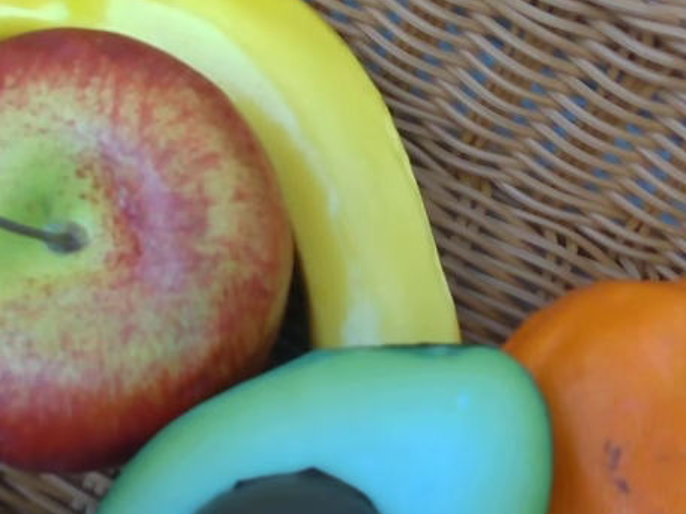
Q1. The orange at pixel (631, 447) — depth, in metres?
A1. 0.167

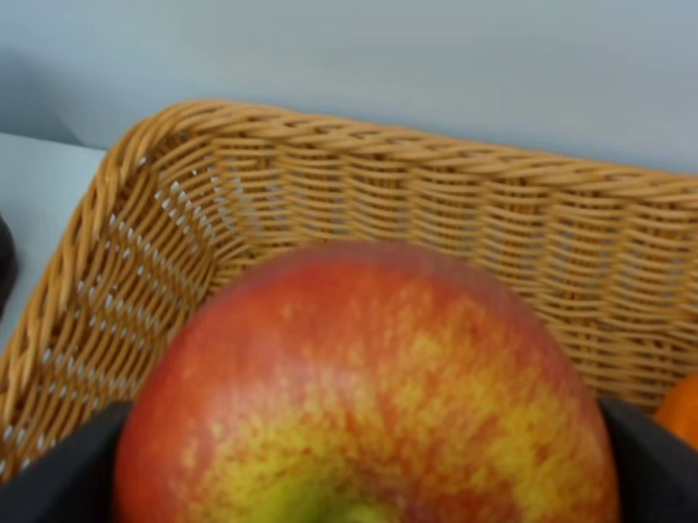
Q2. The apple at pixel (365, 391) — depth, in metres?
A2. 0.076

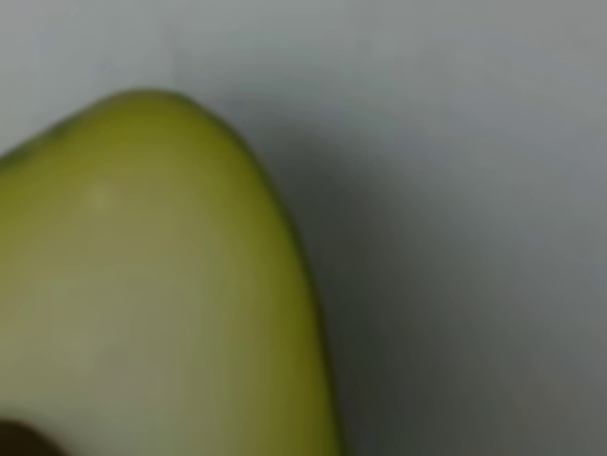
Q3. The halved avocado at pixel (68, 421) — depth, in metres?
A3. 0.108

